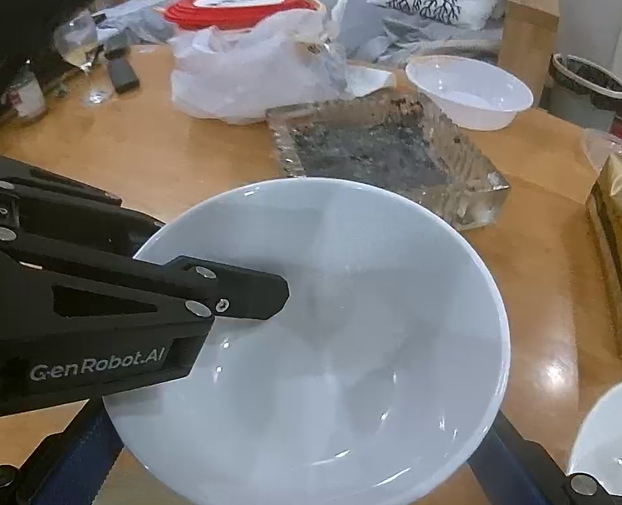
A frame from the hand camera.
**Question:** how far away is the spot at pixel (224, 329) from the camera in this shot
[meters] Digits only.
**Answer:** 0.157

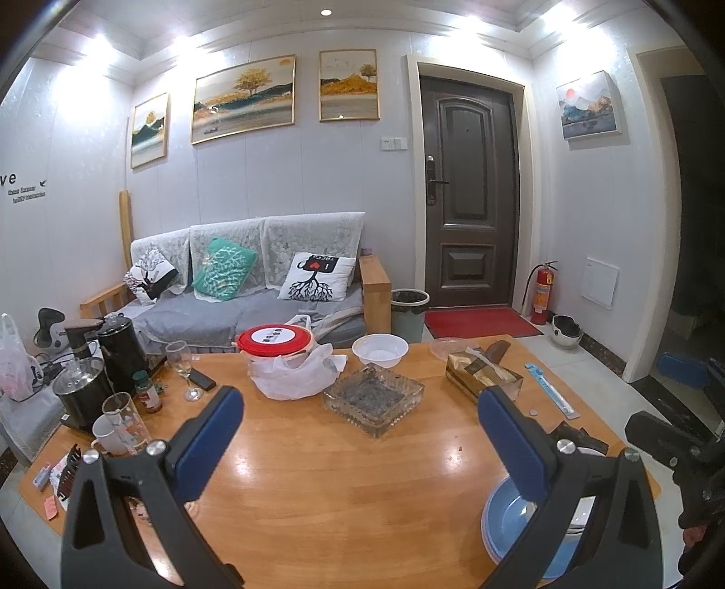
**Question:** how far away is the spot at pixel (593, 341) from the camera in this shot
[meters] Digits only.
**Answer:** 1.416

